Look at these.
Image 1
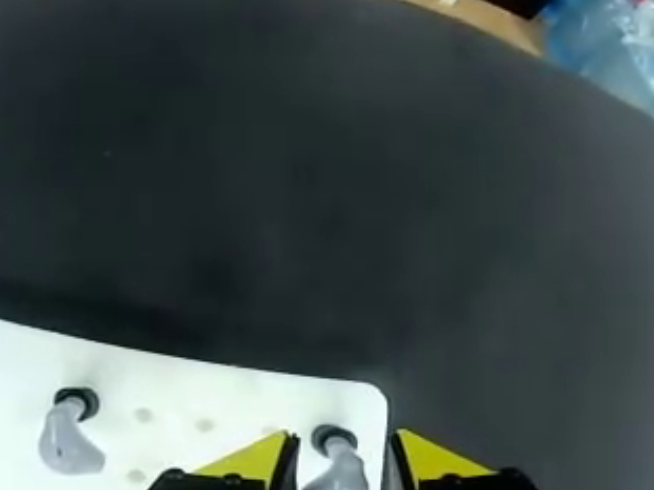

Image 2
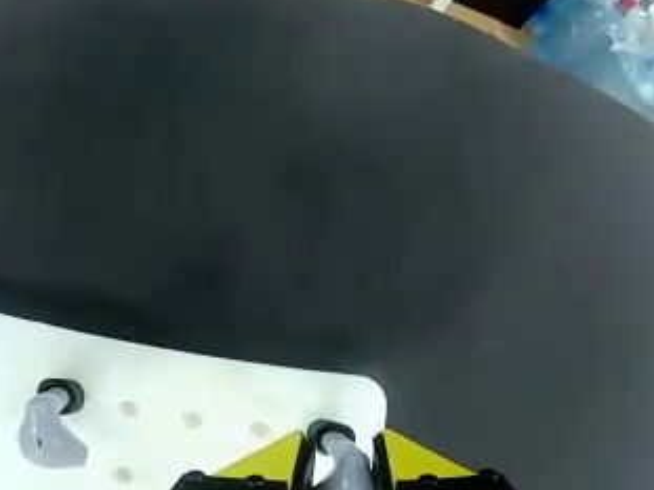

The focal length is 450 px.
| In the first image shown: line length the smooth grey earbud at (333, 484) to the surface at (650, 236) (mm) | 235 |
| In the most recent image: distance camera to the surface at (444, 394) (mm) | 148 |
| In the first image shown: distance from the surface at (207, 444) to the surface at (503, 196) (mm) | 157 |
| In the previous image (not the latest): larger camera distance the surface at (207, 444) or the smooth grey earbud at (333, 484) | surface at (207, 444) |
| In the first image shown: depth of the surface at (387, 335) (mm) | 155 |
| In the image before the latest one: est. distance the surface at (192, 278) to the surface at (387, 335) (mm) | 71 |
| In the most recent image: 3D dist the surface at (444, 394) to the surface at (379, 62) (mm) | 145 |
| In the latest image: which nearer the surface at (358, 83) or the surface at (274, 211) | surface at (274, 211) |
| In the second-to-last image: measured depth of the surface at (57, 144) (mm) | 145 |
